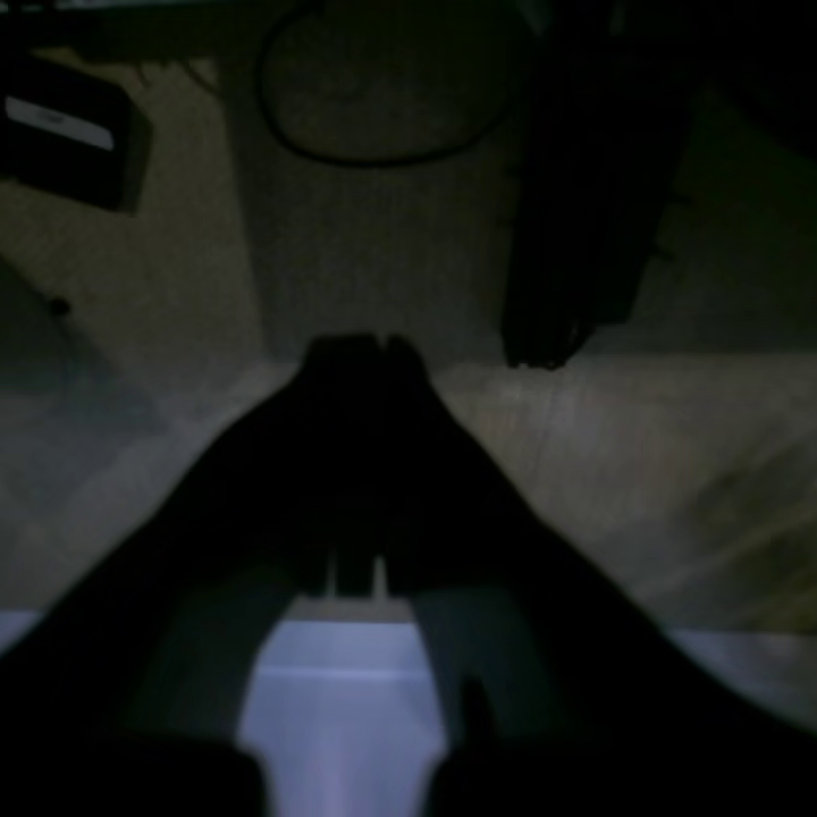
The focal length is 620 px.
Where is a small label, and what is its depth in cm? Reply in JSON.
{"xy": [40, 117], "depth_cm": 49.5}
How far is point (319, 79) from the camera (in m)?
0.498
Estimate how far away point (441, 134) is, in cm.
52.1
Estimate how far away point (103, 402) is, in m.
0.762
